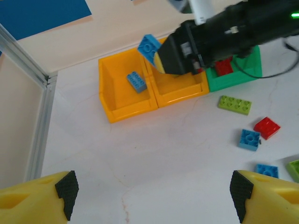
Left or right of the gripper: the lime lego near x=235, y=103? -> right
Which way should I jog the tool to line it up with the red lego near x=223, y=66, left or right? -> right
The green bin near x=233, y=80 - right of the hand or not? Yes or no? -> Yes
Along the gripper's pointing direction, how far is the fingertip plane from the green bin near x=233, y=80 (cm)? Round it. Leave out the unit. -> 33
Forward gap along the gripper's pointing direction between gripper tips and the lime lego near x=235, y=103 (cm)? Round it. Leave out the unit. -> 31
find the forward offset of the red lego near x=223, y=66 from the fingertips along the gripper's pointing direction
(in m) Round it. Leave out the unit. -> 0.38
